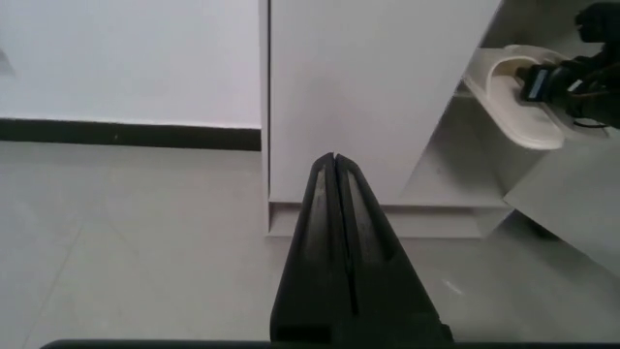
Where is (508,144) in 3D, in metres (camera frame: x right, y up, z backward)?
(0.338, 0.054, -0.526)

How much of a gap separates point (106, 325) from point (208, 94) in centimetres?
41.3

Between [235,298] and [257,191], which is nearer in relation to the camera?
[235,298]

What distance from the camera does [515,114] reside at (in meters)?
0.33

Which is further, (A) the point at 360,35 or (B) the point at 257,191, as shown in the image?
(B) the point at 257,191

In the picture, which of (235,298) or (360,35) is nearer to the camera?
(360,35)

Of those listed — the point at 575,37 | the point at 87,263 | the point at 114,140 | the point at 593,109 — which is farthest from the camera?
the point at 114,140

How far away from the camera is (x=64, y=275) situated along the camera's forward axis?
49.9 centimetres

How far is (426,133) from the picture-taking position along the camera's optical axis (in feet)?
1.27

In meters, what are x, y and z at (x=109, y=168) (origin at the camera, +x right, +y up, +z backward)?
(-0.393, 0.018, -0.628)

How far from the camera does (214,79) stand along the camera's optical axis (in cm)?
57.2

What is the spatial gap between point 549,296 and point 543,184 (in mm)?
242

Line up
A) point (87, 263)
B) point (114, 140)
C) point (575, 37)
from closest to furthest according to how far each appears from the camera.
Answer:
1. point (575, 37)
2. point (87, 263)
3. point (114, 140)

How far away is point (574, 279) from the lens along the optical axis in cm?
57.9

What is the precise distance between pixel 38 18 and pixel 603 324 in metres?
1.05

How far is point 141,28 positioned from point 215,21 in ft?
0.39

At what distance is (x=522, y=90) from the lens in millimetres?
336

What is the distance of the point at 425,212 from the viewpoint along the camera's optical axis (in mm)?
619

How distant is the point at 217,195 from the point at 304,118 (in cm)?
32.3

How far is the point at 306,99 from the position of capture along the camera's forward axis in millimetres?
342

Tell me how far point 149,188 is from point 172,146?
0.10m

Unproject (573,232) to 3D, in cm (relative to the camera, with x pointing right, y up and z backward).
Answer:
(38.1, -7.9, -44.4)

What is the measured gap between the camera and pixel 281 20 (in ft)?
0.91
